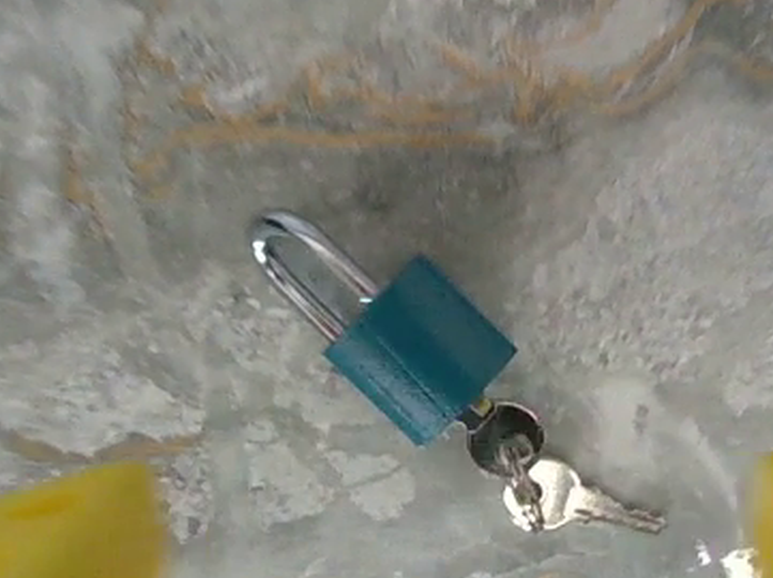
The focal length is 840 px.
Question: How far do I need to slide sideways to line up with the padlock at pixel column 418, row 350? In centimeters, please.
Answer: Left by 0.6 cm.

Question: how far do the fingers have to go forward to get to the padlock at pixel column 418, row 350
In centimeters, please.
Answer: 4.6 cm.

